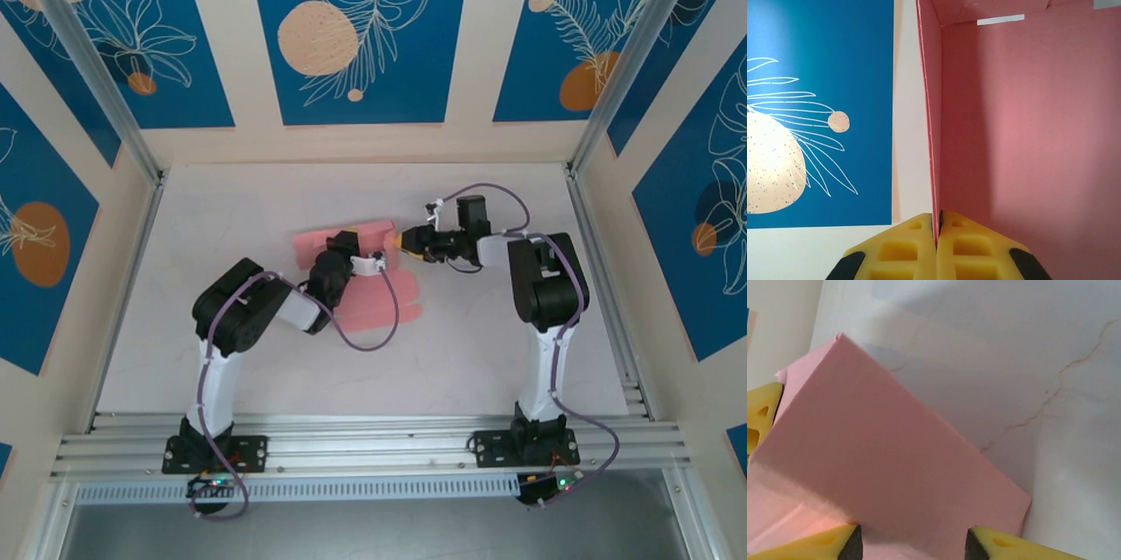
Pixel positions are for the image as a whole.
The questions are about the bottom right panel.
Q1. my fingertips and the paper box near 881,456: how far apart?
[a] 1 inch [b] 2 inches
A1. a

